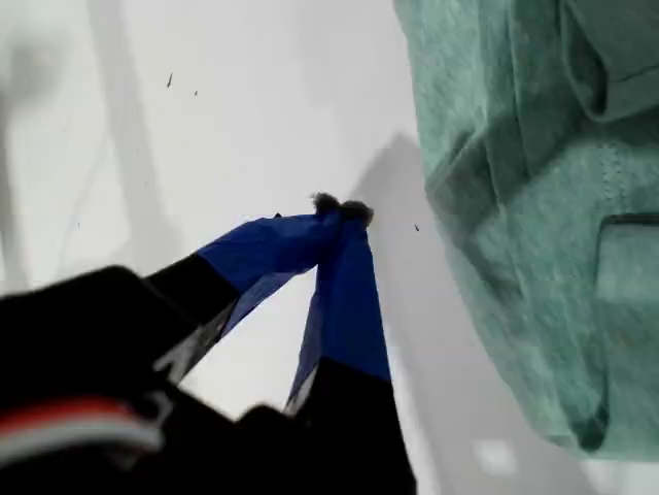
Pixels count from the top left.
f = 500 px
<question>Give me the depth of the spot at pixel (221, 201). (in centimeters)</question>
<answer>The spot at pixel (221, 201) sits about 25 centimeters away.</answer>
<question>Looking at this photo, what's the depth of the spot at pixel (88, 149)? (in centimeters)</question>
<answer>Roughly 30 centimeters.</answer>
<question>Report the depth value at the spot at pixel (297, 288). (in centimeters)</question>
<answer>Looks like 23 centimeters.</answer>
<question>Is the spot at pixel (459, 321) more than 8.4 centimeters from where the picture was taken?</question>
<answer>yes</answer>
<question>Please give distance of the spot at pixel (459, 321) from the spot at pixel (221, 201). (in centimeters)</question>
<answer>Estimated: 13 centimeters.</answer>
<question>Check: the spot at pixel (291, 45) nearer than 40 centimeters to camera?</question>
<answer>yes</answer>
